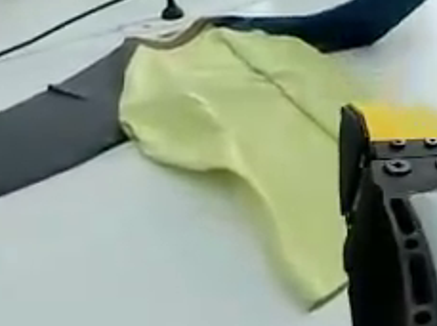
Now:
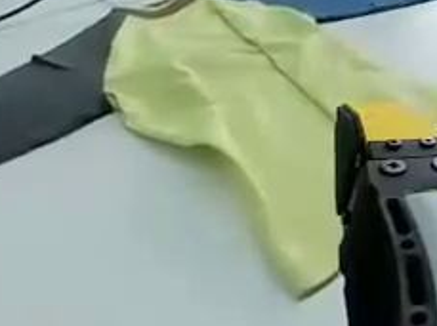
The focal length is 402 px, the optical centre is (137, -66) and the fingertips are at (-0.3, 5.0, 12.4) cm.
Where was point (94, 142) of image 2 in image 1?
[110, 169]
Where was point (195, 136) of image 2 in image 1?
[209, 161]
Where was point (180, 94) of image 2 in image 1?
[193, 121]
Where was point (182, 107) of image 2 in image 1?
[195, 134]
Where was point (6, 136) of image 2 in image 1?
[24, 162]
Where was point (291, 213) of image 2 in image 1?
[300, 231]
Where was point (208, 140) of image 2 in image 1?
[222, 163]
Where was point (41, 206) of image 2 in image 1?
[59, 230]
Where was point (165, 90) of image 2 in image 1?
[178, 118]
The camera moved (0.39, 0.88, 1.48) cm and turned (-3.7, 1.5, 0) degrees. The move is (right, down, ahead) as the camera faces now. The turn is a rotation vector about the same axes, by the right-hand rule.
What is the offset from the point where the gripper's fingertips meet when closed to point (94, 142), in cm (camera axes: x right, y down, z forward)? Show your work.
In image 1: (110, 169)
Lens distortion: too large to triangulate
Depth by eye: about 27.6 cm
Right of the camera: about -3.3 cm
Down from the camera: about 15.9 cm
Offset = (right, down, depth) - fingertips = (-3.3, 15.9, 27.6) - (-0.3, 5.0, 12.4) = (-3.0, 10.9, 15.2) cm
Would closing now pinch that exact spot? no
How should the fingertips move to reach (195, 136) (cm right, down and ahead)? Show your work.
In image 1: (209, 161)
Lens distortion: too large to triangulate
Depth by eye: about 25.4 cm
Right of the camera: about 4.0 cm
Down from the camera: about 14.2 cm
Offset = (right, down, depth) - fingertips = (4.0, 14.2, 25.4) - (-0.3, 5.0, 12.4) = (4.3, 9.2, 13.0) cm
Would closing now pinch that exact spot? no
